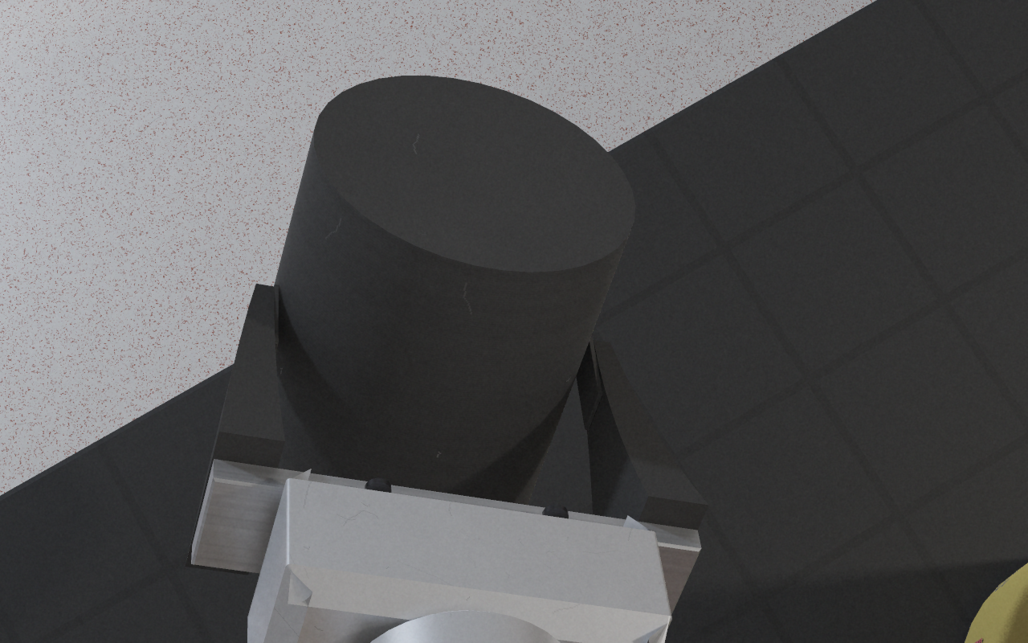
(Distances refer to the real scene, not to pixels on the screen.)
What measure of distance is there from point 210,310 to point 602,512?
931mm

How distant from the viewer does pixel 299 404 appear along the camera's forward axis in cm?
43.9

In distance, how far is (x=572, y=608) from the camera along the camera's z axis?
0.370 m

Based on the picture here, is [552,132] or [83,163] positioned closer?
[552,132]

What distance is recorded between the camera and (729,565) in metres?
0.572

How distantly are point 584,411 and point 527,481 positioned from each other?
0.021 meters

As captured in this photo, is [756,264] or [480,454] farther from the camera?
[756,264]

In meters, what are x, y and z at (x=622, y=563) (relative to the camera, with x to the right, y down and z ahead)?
(0.020, 0.044, 0.382)

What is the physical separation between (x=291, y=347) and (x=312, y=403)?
0.012 m

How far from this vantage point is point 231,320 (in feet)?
4.373

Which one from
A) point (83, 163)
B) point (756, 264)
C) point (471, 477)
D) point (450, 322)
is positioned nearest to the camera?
point (450, 322)

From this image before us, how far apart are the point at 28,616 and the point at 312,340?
0.183m

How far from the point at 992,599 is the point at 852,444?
0.194 feet

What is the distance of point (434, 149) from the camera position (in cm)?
43.4

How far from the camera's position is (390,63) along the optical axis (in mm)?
1380

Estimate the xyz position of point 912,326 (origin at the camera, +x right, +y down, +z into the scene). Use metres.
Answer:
(0.112, 0.001, 0.590)

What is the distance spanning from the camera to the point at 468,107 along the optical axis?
1.478 feet

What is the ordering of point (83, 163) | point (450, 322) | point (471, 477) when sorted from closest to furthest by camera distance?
point (450, 322) < point (471, 477) < point (83, 163)

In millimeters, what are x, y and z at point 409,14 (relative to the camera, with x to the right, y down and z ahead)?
(-68, -202, 1389)

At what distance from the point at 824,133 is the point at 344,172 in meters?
0.226

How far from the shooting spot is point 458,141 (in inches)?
17.28

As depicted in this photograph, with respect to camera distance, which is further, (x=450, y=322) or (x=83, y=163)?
(x=83, y=163)

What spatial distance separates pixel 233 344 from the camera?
1.328m
